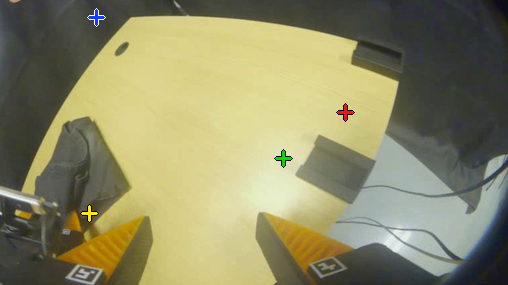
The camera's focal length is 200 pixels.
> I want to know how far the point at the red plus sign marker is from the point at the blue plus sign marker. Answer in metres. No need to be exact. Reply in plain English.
0.75 m or so.
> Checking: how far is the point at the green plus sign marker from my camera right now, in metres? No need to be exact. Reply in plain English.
Roughly 0.24 m from the viewpoint.
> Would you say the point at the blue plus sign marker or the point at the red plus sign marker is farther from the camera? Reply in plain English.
The point at the blue plus sign marker is deeper.
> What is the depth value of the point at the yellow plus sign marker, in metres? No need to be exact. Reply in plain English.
Maybe 0.24 m.
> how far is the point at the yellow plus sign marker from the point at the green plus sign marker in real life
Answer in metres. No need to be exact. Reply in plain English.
Somewhere around 0.33 m.
